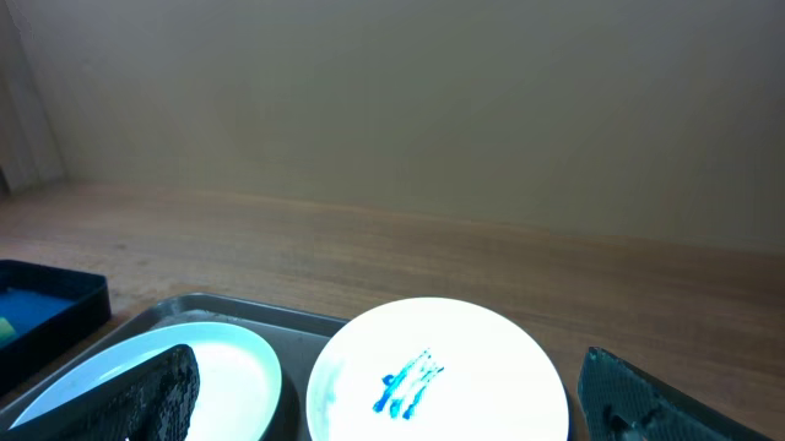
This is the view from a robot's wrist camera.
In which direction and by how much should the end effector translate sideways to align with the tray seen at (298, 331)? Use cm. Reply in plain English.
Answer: The left/right displacement of the tray seen at (298, 331) relative to the tool tip is 9.0 cm to the left.
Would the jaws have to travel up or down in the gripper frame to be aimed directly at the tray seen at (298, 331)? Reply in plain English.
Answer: To aim directly at the tray seen at (298, 331), the end effector must shift, in its own frame, down.
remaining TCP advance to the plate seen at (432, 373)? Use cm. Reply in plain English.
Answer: To be level with the plate seen at (432, 373), the gripper must still advance 16.7 cm.
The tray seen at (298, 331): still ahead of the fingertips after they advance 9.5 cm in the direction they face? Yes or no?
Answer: Yes.
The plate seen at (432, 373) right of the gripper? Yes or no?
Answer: Yes.
